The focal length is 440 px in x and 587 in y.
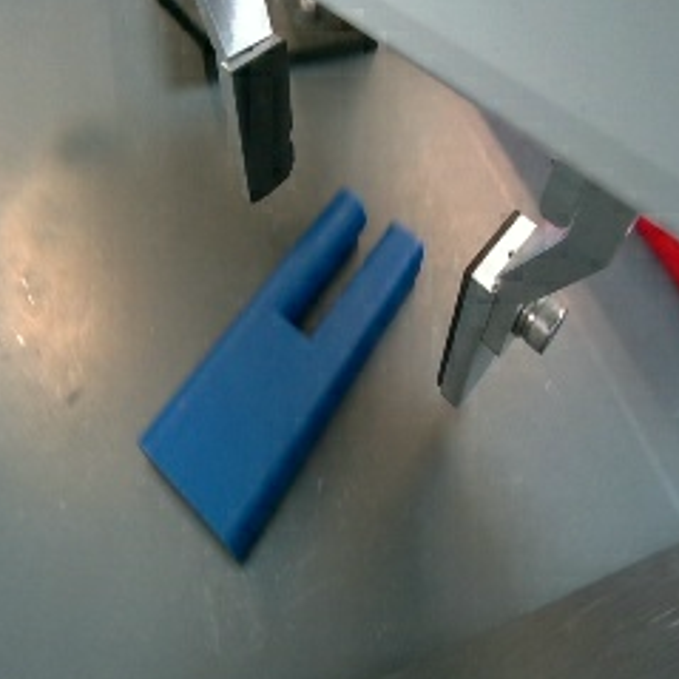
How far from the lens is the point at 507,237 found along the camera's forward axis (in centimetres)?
11.3

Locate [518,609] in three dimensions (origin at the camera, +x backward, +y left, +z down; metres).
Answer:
(-0.123, -0.050, 0.057)

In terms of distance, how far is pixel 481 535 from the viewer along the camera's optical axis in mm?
131

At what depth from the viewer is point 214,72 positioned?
220 millimetres

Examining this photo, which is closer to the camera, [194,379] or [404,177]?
[194,379]

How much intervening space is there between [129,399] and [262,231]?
69 mm

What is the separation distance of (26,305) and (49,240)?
0.024 metres

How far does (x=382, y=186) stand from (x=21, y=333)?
0.144 metres

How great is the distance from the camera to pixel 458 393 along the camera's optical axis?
14.2cm

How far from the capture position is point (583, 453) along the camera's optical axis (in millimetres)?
144

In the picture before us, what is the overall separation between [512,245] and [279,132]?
79 millimetres

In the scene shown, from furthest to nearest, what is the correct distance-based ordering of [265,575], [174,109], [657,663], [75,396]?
[174,109], [75,396], [265,575], [657,663]

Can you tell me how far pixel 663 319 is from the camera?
168 mm

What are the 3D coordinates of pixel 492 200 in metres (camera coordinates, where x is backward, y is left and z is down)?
(-0.191, -0.066, -0.045)

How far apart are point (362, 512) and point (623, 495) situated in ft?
0.270

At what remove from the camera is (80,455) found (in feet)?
0.445

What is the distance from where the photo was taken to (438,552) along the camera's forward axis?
129 mm

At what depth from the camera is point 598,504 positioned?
137 mm

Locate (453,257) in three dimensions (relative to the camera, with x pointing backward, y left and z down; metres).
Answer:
(-0.176, -0.045, -0.024)

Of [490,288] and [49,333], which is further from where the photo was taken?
[49,333]

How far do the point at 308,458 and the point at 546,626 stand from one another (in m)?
0.073

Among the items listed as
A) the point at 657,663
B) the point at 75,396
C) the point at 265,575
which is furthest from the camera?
the point at 75,396

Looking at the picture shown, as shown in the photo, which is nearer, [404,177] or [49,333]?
[49,333]
